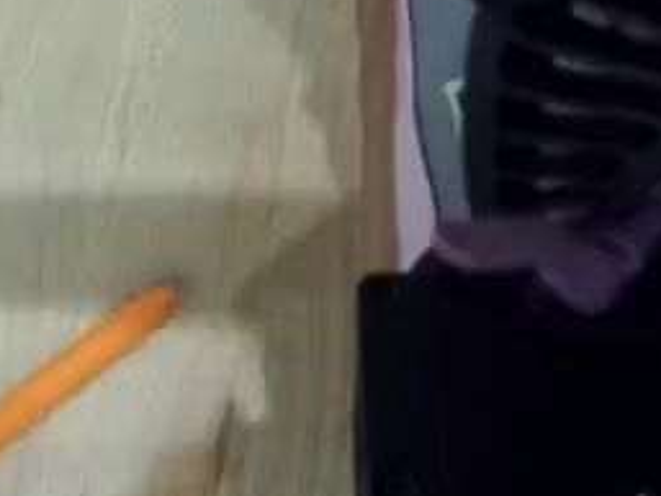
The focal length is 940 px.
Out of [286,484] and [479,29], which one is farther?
[286,484]

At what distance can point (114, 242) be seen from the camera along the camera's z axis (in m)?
0.247

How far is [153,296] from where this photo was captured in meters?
0.242

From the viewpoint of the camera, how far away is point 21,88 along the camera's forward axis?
24.7cm

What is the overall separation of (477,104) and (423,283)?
0.050m

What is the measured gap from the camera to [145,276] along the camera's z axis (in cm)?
24.7

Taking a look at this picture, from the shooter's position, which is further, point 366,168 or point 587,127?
point 366,168

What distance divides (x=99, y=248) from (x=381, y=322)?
0.139 m

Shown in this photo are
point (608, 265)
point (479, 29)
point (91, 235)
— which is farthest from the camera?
point (91, 235)

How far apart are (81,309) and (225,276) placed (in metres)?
0.038

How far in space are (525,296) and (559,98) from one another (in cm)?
5.7

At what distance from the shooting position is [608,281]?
4.63 inches

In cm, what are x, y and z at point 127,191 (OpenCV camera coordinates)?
(-5.4, -1.5, 24.8)

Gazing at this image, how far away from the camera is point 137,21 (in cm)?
25.2

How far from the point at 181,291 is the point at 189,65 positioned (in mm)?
61

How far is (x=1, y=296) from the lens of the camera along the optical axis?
24.3cm

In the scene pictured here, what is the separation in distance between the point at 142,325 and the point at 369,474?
14.0 centimetres

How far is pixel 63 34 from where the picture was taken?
250mm

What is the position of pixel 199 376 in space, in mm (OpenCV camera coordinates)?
(-34, 33, 247)

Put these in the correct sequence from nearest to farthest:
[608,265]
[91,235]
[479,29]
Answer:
[608,265]
[479,29]
[91,235]

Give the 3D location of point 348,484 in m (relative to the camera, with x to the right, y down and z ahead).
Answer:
(0.005, 0.061, 0.249)

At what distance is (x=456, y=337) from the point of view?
0.121m

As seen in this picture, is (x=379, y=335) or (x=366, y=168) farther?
(x=366, y=168)
